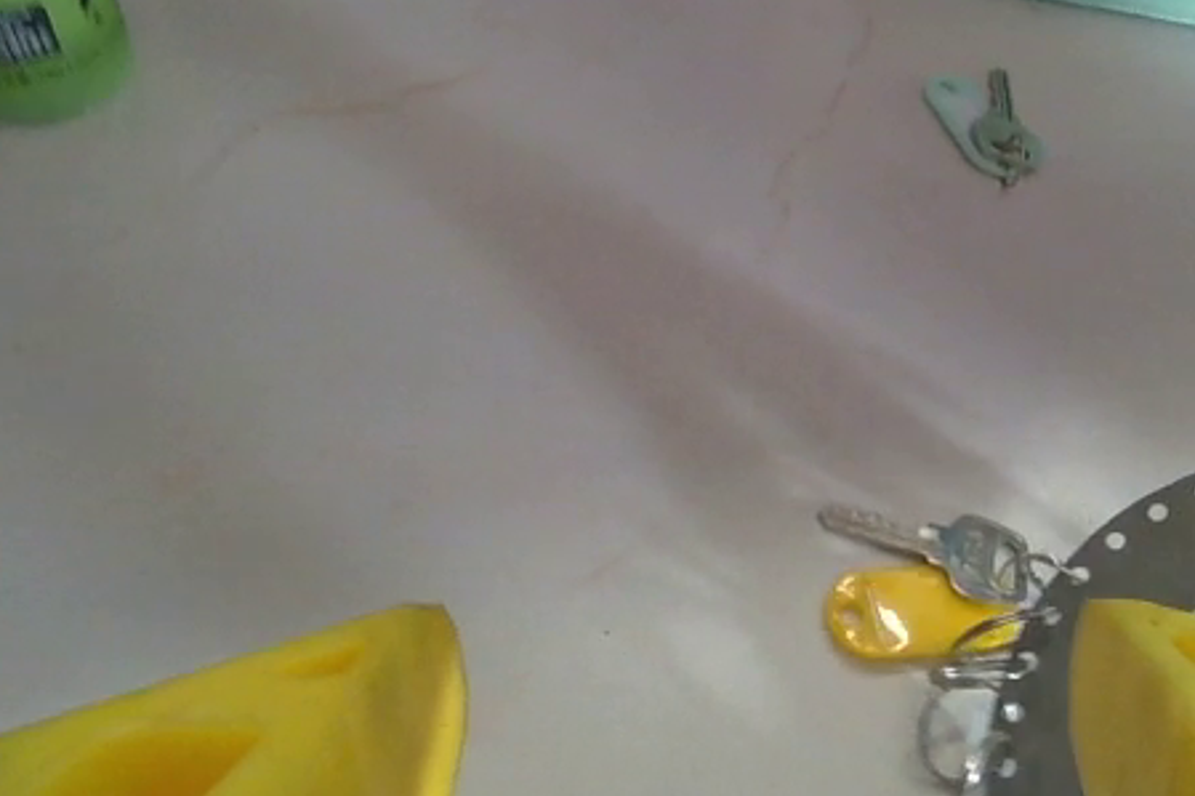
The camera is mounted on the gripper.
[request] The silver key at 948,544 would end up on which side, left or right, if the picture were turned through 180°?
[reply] left
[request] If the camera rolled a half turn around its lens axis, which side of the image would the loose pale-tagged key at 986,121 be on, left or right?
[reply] left
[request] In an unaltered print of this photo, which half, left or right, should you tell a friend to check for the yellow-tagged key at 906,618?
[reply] right
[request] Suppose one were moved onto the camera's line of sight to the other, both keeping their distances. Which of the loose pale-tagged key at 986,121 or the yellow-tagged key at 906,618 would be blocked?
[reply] the loose pale-tagged key
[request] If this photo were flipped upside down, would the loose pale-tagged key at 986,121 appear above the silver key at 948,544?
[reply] no
